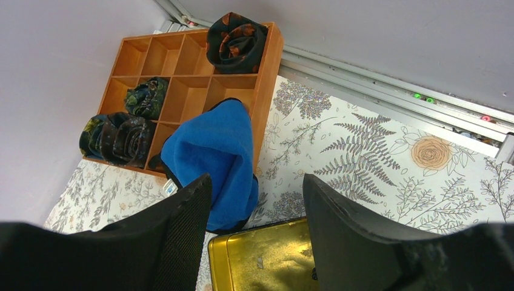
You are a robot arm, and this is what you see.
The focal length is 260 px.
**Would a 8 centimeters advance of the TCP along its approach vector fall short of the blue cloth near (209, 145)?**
yes

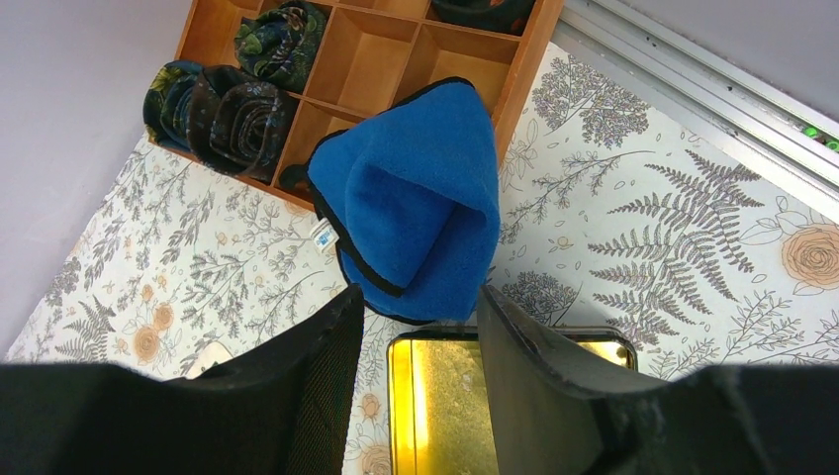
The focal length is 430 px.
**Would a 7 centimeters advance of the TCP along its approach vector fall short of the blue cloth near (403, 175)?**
yes

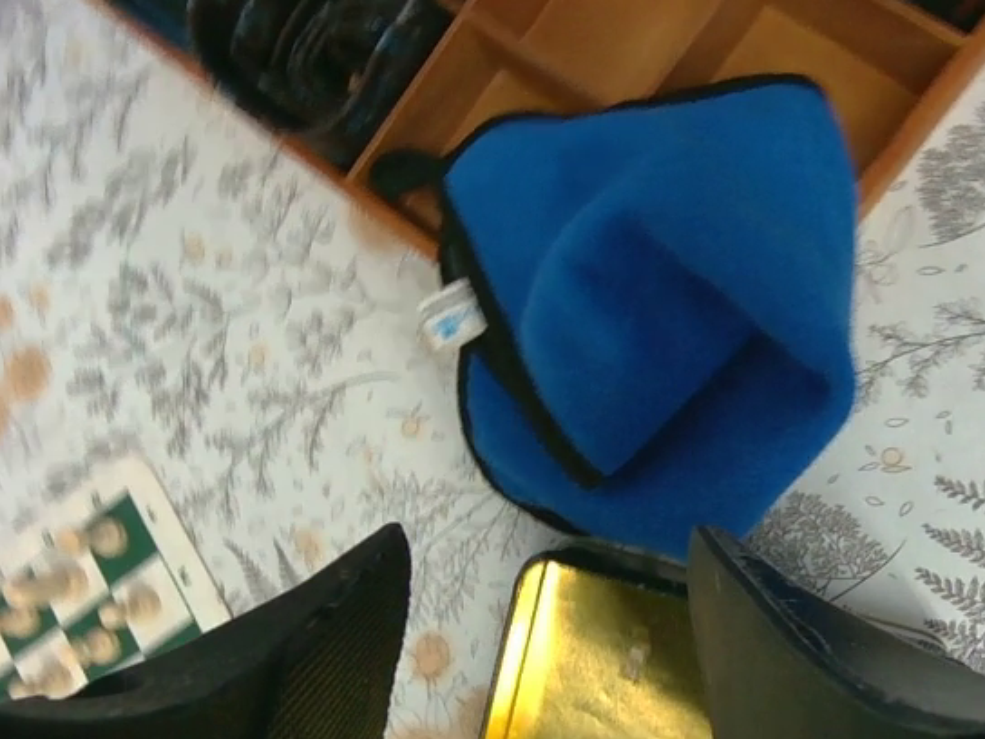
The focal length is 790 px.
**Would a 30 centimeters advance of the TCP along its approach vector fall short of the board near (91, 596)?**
no

